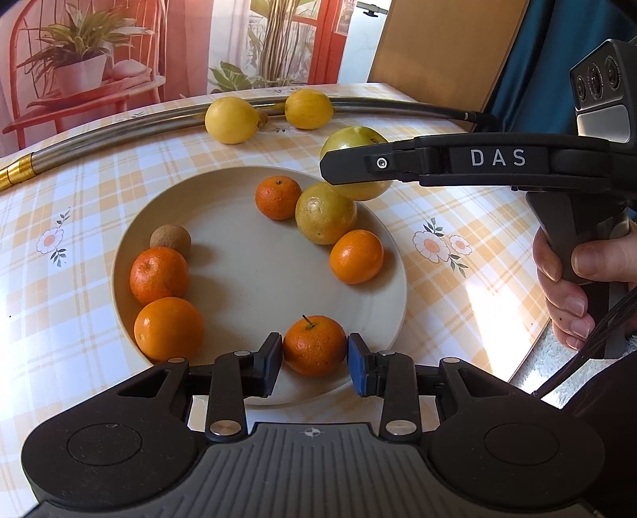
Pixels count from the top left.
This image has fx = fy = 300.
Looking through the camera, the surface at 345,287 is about 8.4 inches away.
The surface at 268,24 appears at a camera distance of 22.1 inches.
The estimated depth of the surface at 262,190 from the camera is 8.9 inches.
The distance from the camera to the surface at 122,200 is 9.2 inches.
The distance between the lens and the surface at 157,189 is 9.8 inches.
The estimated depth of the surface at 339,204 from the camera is 8.2 inches.
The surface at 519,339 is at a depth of 8.6 inches.
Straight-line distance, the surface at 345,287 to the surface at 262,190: 3.9 inches.
